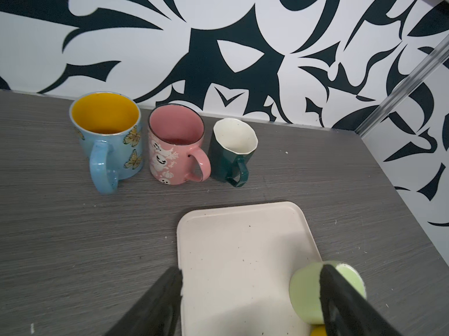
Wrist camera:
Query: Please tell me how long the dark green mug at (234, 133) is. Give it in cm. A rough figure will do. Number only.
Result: 12
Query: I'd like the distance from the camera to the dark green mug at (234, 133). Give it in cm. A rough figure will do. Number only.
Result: 39
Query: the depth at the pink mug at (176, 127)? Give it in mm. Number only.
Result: 346
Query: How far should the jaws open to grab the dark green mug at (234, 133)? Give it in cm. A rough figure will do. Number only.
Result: 8
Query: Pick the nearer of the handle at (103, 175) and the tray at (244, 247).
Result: handle
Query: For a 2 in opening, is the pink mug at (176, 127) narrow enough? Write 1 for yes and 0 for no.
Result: 0
